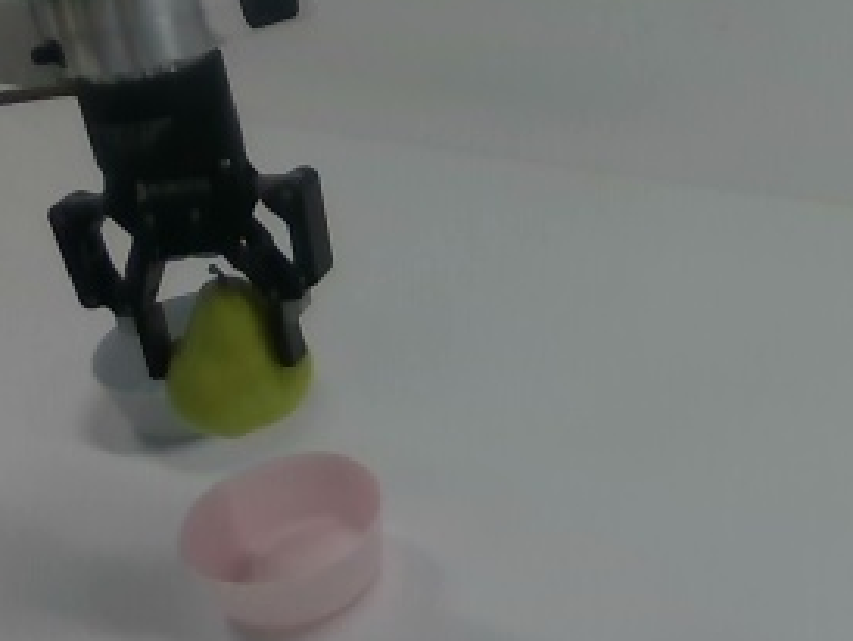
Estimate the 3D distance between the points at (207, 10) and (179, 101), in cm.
4.7
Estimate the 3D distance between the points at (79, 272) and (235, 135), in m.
0.119
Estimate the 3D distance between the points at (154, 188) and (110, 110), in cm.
5.6
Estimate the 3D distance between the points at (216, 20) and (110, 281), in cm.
17.1
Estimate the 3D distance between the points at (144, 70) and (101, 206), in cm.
9.7
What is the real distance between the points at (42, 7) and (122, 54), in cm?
4.9
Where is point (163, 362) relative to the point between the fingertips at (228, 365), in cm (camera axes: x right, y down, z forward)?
-3.6, -0.2, 0.0
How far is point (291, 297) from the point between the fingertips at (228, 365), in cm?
6.2
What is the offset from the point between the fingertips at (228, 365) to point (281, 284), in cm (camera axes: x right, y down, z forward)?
3.7, -4.4, -3.6
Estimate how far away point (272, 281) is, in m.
0.993
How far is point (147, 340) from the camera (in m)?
1.019
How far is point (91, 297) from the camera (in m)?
1.011
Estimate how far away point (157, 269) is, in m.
1.013
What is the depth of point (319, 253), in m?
1.005
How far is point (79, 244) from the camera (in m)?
1.001
